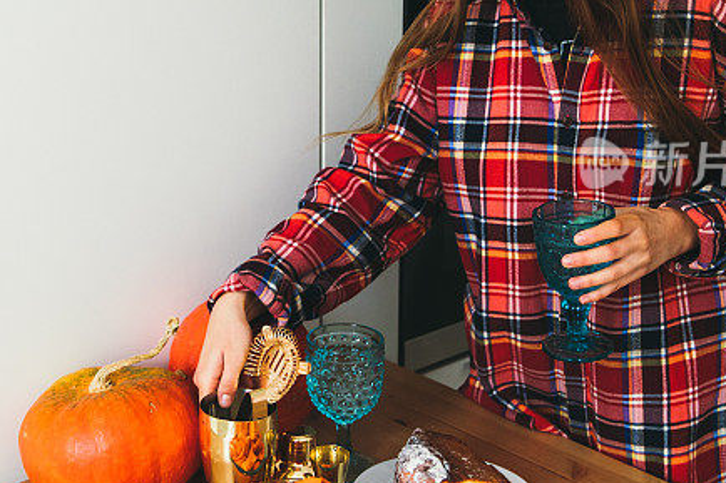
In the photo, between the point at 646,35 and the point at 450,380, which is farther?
the point at 450,380

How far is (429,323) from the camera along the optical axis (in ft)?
5.99

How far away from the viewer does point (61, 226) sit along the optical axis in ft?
4.31

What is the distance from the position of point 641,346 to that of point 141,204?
63 centimetres

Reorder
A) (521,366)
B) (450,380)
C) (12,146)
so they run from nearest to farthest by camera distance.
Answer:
(12,146) < (521,366) < (450,380)

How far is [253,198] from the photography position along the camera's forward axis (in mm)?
1513

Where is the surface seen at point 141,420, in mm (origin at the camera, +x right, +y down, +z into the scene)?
(-235, 189, 1228)

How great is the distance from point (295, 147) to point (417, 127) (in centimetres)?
17

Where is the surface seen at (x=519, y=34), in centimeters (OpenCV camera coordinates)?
(19, -25, 142)

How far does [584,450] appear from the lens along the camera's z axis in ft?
4.63

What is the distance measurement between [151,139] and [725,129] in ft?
2.28

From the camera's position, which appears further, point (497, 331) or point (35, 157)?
point (497, 331)

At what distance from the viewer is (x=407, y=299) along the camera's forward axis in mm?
1775

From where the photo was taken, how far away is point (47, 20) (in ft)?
4.09

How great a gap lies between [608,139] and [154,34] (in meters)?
0.55

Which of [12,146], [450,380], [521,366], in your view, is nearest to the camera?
[12,146]

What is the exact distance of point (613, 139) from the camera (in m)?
1.39

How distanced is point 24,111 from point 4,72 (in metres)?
0.05

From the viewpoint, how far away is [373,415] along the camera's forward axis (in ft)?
4.87

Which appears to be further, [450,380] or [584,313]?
[450,380]

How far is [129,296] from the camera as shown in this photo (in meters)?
1.40

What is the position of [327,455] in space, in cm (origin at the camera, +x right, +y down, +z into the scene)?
(-4, 23, 126)

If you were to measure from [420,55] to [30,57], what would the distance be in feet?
1.61
